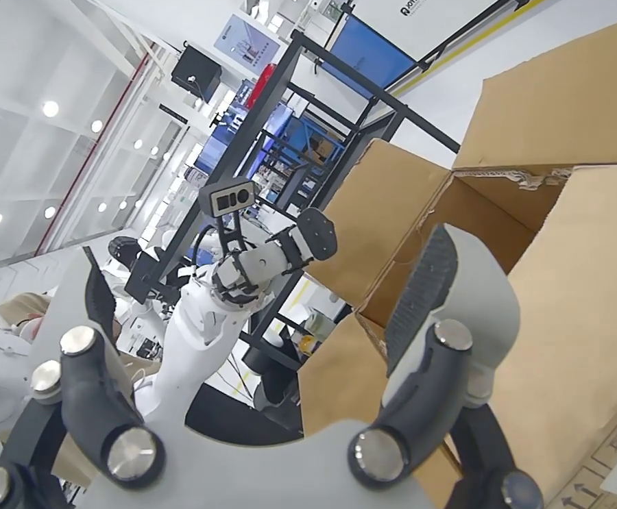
What depth does the camera see the box near (x=609, y=265) at?
21.1 cm.
How far is the surface at (x=60, y=368) from me, looking through this camera?
7.3 cm.
Which is at less depth: the surface at (x=151, y=17) or the surface at (x=261, y=425)?
The surface at (x=261, y=425).
If I'm looking through this camera, how far away is the surface at (x=487, y=461)?
8.1 cm.
From the camera, how far is the surface at (x=395, y=505)?
5.8 cm.
